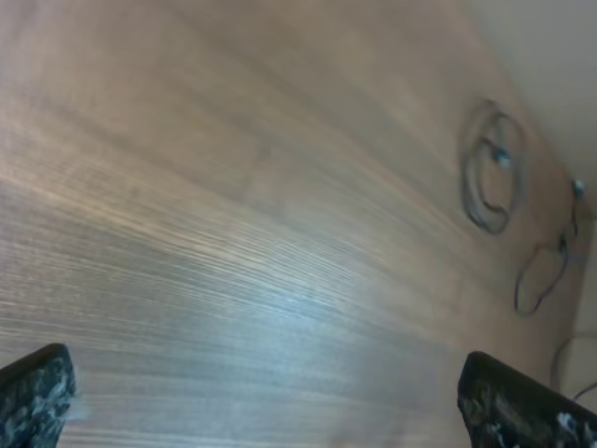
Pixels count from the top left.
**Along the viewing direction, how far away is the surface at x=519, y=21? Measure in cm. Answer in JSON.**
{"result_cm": 50.5}

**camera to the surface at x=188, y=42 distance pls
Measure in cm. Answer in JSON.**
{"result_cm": 26.3}

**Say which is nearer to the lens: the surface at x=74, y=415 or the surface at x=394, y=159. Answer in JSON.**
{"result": "surface at x=74, y=415"}

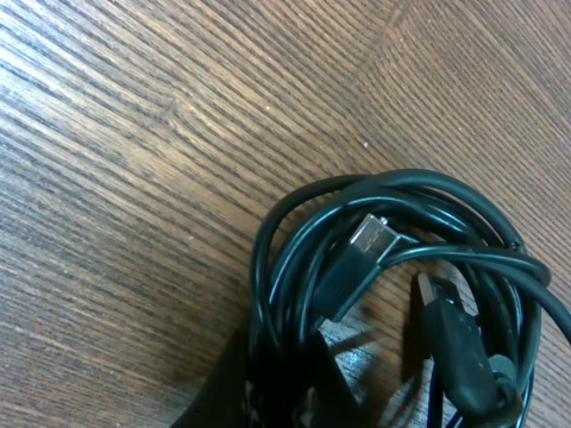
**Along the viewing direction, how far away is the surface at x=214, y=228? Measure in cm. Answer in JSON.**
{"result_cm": 9.5}

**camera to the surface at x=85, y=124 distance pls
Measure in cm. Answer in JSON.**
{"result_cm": 8.2}

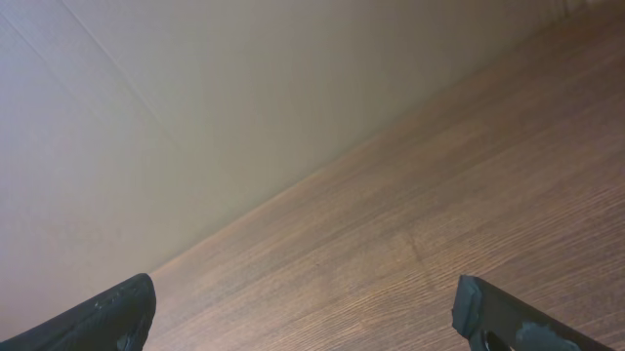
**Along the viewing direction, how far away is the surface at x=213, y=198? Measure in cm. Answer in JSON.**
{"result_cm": 66.1}

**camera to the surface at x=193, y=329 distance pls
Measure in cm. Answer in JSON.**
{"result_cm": 44.2}

